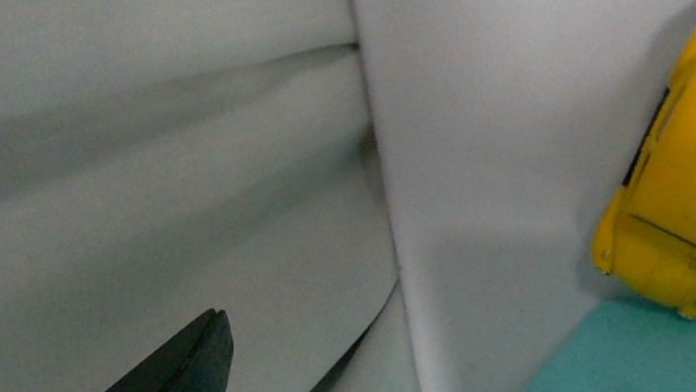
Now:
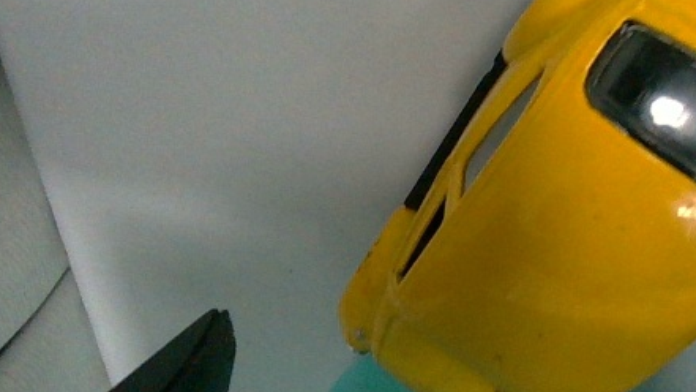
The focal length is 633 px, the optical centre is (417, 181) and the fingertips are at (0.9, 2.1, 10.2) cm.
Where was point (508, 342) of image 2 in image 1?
[688, 205]
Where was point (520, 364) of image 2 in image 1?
[695, 214]
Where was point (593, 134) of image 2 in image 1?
out of view
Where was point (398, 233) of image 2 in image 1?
[622, 192]
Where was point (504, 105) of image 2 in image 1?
[670, 104]
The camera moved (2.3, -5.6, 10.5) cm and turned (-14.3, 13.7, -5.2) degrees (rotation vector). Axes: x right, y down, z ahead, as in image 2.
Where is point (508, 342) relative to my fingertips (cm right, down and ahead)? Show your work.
In image 1: (688, 205)
Lens distortion: small
Without the rotation = (688, 205) rotated by (14.3, -13.7, 5.2) degrees = (529, 65)
Parallax in y = 65 − 342 = -277 px
Pixels from centre = 65 − 181 = -116 px
Depth = (focal length × move down − pixels from centre × move ahead) / parallax = (633 × (-5.6) − (-116) × 10.5) / (-277) = (-3544.8 − (-1218)) / (-277) = -2326.8 / (-277) = 8.4 cm
Right of the camera = (x − centre x) × depth / focal length = (508 − 417) × 8.4 / 633 = 1.2 cm
Down from the camera = (y − centre y) × depth / focal length = (342 − 181) × 8.4 / 633 = 2.1 cm
Offset = (right, down, depth) − fingertips = (1.2, 2.1, 8.4) − (0.9, 2.1, 10.2) = (0.3, 0.0, -1.8) cm
Between the fingers? yes
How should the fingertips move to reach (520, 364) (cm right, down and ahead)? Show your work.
In image 1: (695, 214)
Lens distortion: small
Without the rotation = (695, 214) rotated by (14.3, -13.7, 5.2) degrees = (534, 74)
Parallax in y = 74 − 364 = -290 px
Pixels from centre = 74 − 181 = -107 px
Depth = (focal length × move down − pixels from centre × move ahead) / parallax = (633 × (-5.6) − (-107) × 10.5) / (-290) = (-3544.8 − (-1123.5)) / (-290) = -2421.3 / (-290) = 8.3 cm
Right of the camera = (x − centre x) × depth / focal length = (520 − 417) × 8.3 / 633 = 1.4 cm
Down from the camera = (y − centre y) × depth / focal length = (364 − 181) × 8.3 / 633 = 2.4 cm
Offset = (right, down, depth) − fingertips = (1.4, 2.4, 8.3) − (0.9, 2.1, 10.2) = (0.5, 0.3, -1.9) cm
Between the fingers? yes
